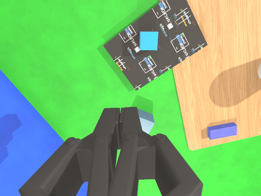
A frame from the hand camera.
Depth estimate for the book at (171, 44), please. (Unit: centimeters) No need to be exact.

32

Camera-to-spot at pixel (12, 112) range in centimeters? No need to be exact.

33

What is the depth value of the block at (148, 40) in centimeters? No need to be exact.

28

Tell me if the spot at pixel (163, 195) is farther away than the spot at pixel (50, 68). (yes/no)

No

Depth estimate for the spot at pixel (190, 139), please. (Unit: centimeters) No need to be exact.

43

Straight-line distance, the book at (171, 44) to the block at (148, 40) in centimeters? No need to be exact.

6

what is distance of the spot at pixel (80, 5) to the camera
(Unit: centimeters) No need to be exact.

30

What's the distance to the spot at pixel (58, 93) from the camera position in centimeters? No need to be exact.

37

